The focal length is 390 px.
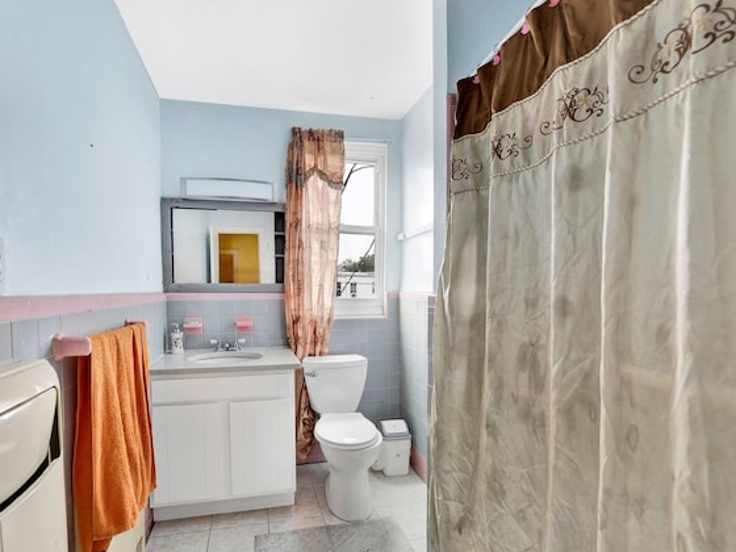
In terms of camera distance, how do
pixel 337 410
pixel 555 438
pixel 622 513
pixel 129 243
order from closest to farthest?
pixel 622 513, pixel 555 438, pixel 129 243, pixel 337 410

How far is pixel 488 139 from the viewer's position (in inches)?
40.6

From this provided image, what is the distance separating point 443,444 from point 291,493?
1.52m

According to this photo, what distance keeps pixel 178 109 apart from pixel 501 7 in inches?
90.8

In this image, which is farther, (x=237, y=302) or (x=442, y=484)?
(x=237, y=302)

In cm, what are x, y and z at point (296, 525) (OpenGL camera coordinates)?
(-38, -135, -211)

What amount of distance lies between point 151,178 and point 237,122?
0.71 m

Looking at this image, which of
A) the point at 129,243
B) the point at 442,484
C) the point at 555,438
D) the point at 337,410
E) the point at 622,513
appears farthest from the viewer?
the point at 337,410

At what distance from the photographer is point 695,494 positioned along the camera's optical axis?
1.50ft

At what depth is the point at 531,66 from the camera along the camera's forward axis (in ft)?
2.81

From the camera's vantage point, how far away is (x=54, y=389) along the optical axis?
892 mm

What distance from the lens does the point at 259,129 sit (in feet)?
9.09

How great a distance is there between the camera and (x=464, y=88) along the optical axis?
112cm

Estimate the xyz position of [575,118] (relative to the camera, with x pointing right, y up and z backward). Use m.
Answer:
(0.38, 0.29, -0.70)

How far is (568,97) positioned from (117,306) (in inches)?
71.6

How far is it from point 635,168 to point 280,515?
94.2 inches

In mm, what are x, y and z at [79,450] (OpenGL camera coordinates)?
(-884, -535, -1226)

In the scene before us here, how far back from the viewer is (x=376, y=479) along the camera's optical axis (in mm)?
2560

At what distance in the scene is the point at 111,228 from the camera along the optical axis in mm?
1707

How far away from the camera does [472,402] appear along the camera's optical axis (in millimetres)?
1072

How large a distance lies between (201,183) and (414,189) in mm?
1450

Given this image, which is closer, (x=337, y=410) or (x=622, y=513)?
(x=622, y=513)

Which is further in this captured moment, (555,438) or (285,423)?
(285,423)
